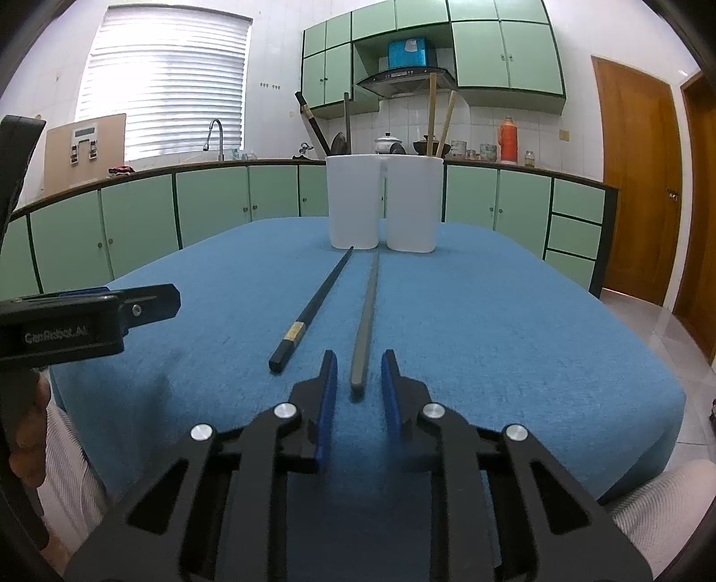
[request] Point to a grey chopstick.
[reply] (367,314)
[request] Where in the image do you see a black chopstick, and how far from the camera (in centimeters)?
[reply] (313,309), 18.9 centimeters
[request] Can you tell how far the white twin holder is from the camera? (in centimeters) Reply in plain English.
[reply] Around 33.9 centimeters.
